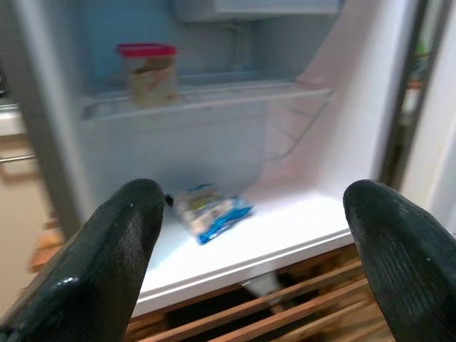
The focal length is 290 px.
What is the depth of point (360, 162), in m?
0.443
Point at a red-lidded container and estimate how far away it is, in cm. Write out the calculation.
Position in the image: (149, 60)
Edges: (127, 75), (174, 74)
Span in the image = √((174 - 127)² + (75 - 74)²) = 47 px
Real span ≈ 5.8 cm
Distance = focal length · real span / span in the image = 290 · 5.8 / 47 = 35.8 cm
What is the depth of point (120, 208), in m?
0.073
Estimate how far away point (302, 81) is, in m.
0.526
